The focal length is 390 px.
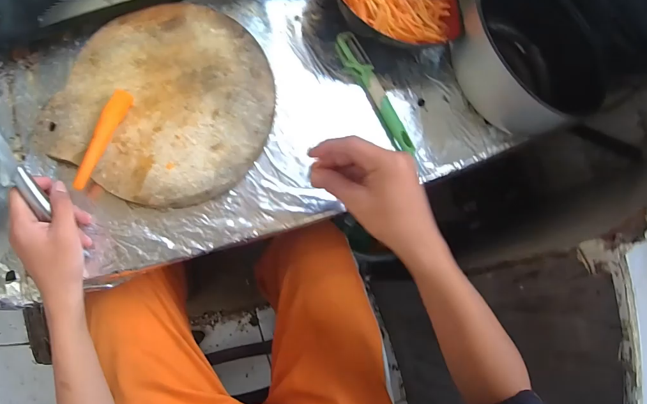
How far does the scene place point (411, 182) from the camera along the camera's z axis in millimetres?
330

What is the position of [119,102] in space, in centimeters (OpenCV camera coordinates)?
(-21.0, -10.0, 35.5)

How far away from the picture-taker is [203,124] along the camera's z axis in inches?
15.23

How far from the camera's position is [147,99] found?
1.239ft

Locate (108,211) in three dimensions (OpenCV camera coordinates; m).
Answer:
(-0.221, 0.015, 0.364)

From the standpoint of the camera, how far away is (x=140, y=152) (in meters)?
0.366

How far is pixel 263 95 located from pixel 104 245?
0.236m

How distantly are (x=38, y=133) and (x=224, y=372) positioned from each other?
794 mm

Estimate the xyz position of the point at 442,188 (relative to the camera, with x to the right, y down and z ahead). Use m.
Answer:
(0.378, -0.034, 1.207)

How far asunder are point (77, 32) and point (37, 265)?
29.8cm

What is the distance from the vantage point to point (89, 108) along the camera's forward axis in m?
0.357

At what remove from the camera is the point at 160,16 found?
0.390m

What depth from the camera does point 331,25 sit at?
19.04 inches

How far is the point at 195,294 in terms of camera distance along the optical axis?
90.5cm

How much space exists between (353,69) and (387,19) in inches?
3.02

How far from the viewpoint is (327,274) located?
0.492 metres
